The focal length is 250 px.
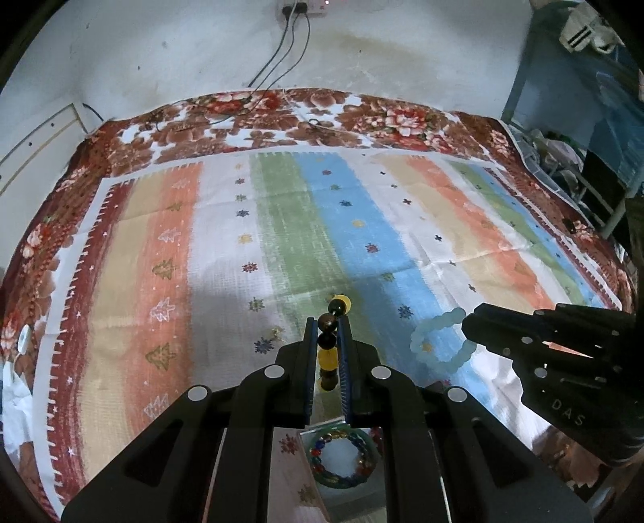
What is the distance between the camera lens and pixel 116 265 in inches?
11.94

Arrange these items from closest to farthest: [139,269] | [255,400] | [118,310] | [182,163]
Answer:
[255,400] < [118,310] < [139,269] < [182,163]

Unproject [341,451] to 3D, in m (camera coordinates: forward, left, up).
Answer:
(0.199, -0.015, -0.189)

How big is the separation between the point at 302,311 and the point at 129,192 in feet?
1.633

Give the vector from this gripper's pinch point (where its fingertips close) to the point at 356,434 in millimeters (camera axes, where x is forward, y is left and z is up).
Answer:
(82, -32, -141)

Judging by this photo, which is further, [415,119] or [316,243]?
[415,119]

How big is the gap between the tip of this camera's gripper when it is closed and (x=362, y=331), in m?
0.182

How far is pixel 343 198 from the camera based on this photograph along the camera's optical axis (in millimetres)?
474

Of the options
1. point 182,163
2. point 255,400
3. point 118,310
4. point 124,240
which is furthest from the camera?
point 182,163

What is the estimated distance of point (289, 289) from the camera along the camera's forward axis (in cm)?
32.7

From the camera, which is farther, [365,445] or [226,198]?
[226,198]

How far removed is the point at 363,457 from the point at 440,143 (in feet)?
3.273

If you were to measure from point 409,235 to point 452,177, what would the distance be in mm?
377

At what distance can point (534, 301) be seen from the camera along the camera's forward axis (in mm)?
359

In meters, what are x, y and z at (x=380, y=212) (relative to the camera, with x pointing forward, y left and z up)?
(0.462, -0.104, 0.103)

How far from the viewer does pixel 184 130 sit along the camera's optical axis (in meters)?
0.601

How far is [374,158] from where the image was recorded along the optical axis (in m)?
0.623

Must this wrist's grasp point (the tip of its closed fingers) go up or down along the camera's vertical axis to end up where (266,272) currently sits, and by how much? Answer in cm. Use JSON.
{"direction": "up", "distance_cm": 2.5}

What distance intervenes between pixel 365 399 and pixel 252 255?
0.319 meters

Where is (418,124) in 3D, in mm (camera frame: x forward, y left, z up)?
(801, -359, 546)

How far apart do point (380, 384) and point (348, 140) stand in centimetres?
74.6

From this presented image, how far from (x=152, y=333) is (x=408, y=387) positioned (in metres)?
0.313

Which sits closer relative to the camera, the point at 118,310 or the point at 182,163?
the point at 118,310

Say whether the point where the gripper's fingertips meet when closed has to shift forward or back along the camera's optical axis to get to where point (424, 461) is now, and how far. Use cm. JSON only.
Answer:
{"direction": "back", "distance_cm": 9.1}

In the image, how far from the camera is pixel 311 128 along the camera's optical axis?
706mm

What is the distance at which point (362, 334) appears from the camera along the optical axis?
297mm

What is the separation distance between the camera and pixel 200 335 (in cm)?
26.5
